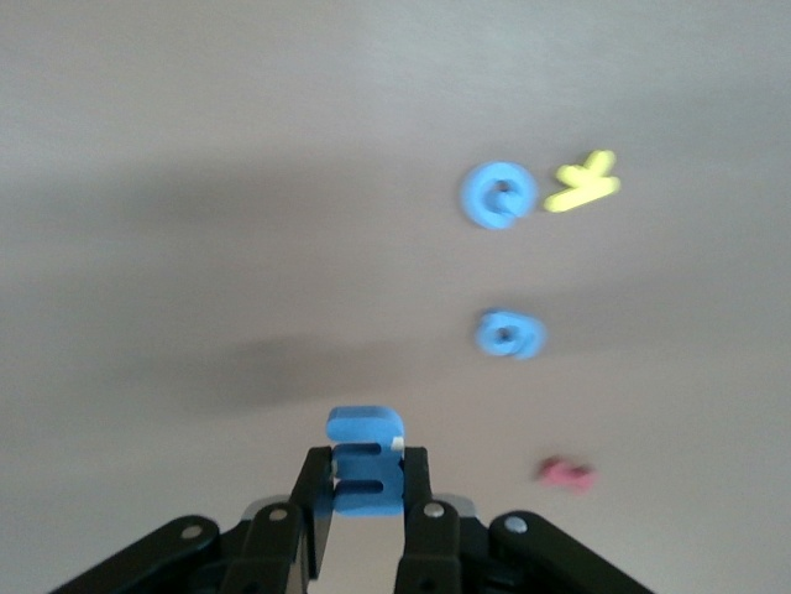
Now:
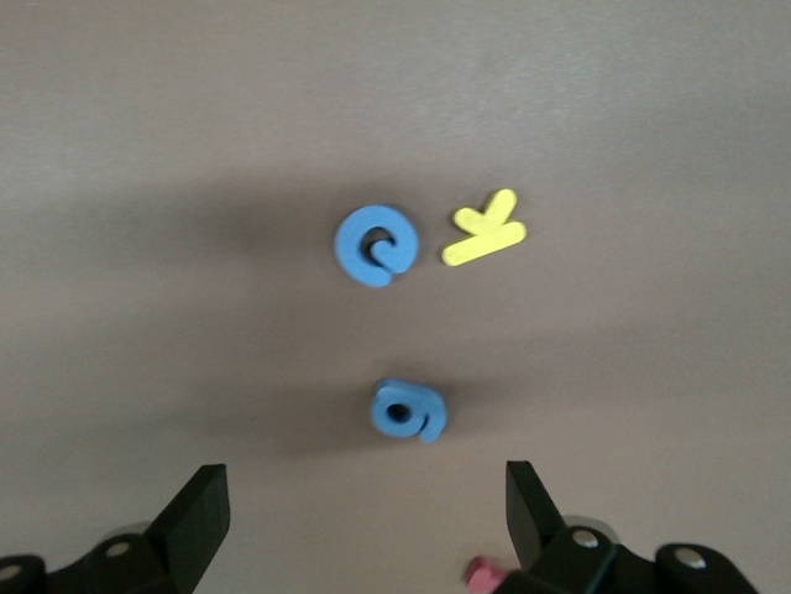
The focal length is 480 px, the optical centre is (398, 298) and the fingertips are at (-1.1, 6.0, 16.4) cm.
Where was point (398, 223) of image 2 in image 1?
[518, 177]
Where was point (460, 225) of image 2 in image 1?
[565, 179]
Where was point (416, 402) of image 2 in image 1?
[520, 325]
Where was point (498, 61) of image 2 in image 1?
[603, 46]
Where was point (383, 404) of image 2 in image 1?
[492, 328]
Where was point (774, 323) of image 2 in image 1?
out of view
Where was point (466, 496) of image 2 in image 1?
[550, 404]
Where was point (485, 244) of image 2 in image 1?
[586, 194]
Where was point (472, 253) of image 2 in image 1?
[574, 201]
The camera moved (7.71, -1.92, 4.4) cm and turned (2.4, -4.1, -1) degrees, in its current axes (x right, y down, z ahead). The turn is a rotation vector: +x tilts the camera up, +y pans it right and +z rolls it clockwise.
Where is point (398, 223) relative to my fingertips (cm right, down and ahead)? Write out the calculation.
In image 1: (518, 177)
Lens distortion: small
With the camera's turn undone = (518, 177) rotated by (-2.4, 4.1, 1) degrees = (556, 198)
Shift in x = 556 - 398 = 158 px
Pixels from centre = 556 - 398 = 158 px
Depth = (focal length · move right - pixels from centre · move ahead) / shift = (480 · 7.71 - 158 · 4.4) / 158 = (3700.8 - 695.2) / 158 = 3005.6 / 158 = 19.0 cm
Right of the camera = (x - centre x) · depth / focal length = (398 - 398) · 19.0 / 480 = 0.0 cm
Down from the camera = (y - centre y) · depth / focal length = (223 - 298) · 19.0 / 480 = -3.0 cm
Offset = (right, down, depth) - fingertips = (0.0, -3.0, 19.0) - (-1.1, 6.0, 16.4) = (1.1, -9.0, 2.6) cm
Is that point where the fingertips would close? no
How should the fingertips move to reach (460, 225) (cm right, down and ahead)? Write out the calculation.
In image 1: (565, 179)
Lens distortion: small
With the camera's turn undone = (565, 179) rotated by (-2.4, 4.1, 1) degrees = (605, 200)
Shift in x = 605 - 460 = 145 px
Pixels from centre = 605 - 398 = 207 px
Depth = (focal length · move right - pixels from centre · move ahead) / shift = (480 · 7.71 - 207 · 4.4) / 145 = (3700.8 - 910.8) / 145 = 2790 / 145 = 19.2 cm
Right of the camera = (x - centre x) · depth / focal length = (460 - 398) · 19.2 / 480 = 2.5 cm
Down from the camera = (y - centre y) · depth / focal length = (225 - 298) · 19.2 / 480 = -2.9 cm
Offset = (right, down, depth) - fingertips = (2.5, -2.9, 19.2) - (-1.1, 6.0, 16.4) = (3.6, -8.9, 2.8) cm
Is that point where the fingertips would close? no
